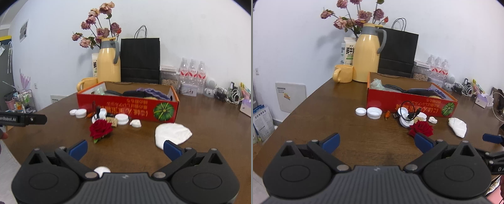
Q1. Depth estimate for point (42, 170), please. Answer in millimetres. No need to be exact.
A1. 49mm

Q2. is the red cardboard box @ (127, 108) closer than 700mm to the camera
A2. yes

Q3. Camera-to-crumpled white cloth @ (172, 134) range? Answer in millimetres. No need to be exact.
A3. 263mm

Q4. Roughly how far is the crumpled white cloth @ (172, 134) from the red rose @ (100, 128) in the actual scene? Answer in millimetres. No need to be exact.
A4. 172mm

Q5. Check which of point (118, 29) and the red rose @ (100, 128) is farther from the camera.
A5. point (118, 29)

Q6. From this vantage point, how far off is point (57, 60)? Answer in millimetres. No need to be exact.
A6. 994mm

